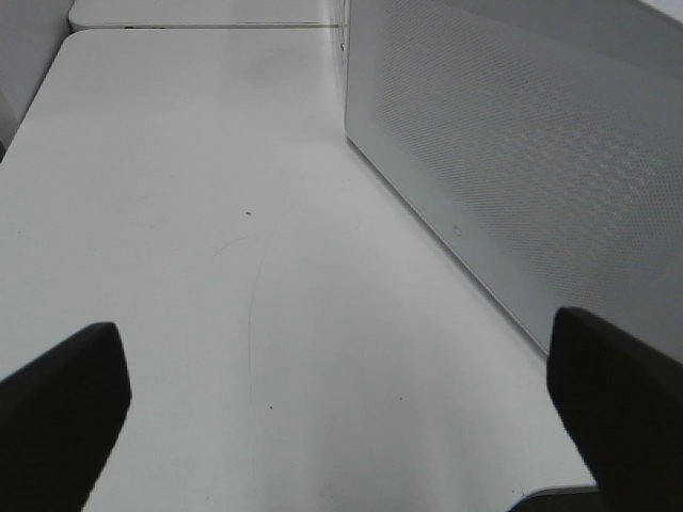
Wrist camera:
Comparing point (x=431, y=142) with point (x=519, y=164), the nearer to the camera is point (x=519, y=164).
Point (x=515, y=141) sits 13 inches from the camera.
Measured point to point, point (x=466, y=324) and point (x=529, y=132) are 6 inches apart.
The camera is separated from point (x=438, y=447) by 14 inches.
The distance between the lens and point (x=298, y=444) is 14 inches.
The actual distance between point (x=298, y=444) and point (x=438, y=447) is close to 4 inches.
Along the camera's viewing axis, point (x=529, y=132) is 13 inches out.
